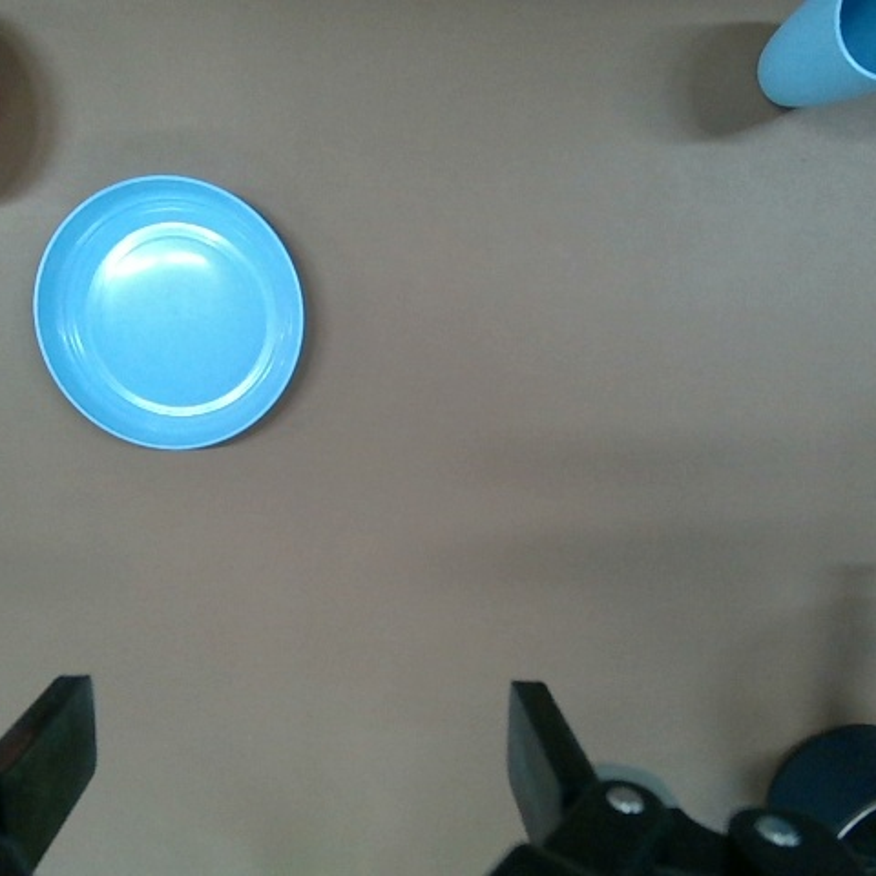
How far ahead of the fingertips is the blue plate located at <170, 318>, measured along the gripper's pointing direction?
(A) 74.0 centimetres
(B) 38.7 centimetres
(C) 20.3 centimetres
(B) 38.7 centimetres
Before approaching the blue plate located at <170, 318>, how far must I move horizontally and vertically to be lined up?
(A) left 12.5 centimetres, then up 10.9 centimetres
(B) right 12.5 centimetres, then down 10.9 centimetres
(C) right 12.5 centimetres, then up 10.9 centimetres
(D) left 12.5 centimetres, then down 10.9 centimetres
(A) left 12.5 centimetres, then up 10.9 centimetres
